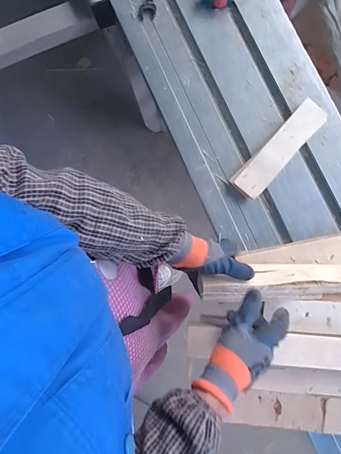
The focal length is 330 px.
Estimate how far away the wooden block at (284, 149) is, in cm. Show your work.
Edges: (320, 108), (239, 191)
Physical size ≈ 21.6 cm
Size in the image = √((320 - 239)² + (191 - 108)²) = 116 px
Depth = focal length · physical size / size in the image = 330 · 21.6 / 116 = 61.4 cm
